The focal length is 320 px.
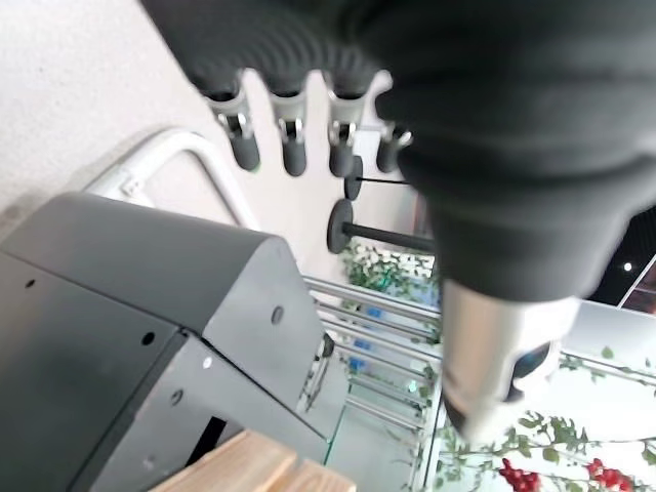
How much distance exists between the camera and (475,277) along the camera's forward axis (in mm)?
78

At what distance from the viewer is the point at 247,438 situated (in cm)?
31.7

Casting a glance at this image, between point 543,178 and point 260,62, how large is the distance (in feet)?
0.233

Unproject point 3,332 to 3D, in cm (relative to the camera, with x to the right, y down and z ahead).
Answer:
(-29.3, 6.2, 28.0)

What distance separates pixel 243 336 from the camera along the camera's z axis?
291 mm

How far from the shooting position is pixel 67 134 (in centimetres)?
49.6

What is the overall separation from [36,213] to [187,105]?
409 millimetres

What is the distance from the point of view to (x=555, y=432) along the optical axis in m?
0.869

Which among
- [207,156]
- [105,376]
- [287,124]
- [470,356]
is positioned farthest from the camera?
[207,156]

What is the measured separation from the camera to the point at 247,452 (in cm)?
29.5

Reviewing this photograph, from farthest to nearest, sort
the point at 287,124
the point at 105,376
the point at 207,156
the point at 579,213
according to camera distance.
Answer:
the point at 207,156 > the point at 105,376 > the point at 287,124 > the point at 579,213

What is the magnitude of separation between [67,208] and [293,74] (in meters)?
0.437

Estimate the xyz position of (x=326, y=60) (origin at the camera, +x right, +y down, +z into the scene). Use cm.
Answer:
(-0.2, -4.9, 7.8)

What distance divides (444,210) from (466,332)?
0.128ft

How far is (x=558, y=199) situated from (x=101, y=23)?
705 millimetres

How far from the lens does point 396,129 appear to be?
12.4cm

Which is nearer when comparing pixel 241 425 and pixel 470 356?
pixel 470 356

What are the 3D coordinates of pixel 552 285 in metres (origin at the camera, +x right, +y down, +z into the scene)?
(0.049, 0.005, 0.072)

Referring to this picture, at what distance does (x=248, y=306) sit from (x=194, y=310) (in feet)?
0.169

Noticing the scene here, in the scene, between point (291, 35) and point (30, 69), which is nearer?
point (291, 35)

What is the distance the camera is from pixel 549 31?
0.045 metres

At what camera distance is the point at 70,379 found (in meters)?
0.234
